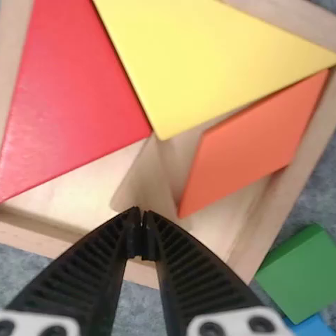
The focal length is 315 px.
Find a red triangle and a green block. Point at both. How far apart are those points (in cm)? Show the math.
Red triangle: pixel (69, 105), depth ~ 11.1 cm
Green block: pixel (306, 273), depth ~ 13.7 cm
Gap in the image plane ~ 11.7 cm
Depth gap = 13.7 - 11.1 = 2.6 cm
Straight-line distance = sqrt(gap in the image plane**2 + depth gap**2) = sqrt(11.7**2 + 2.6**2) = 12.0 cm
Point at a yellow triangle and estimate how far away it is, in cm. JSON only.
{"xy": [208, 57], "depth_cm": 10.8}
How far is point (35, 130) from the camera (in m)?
0.113
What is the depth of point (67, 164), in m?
0.118
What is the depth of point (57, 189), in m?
0.130
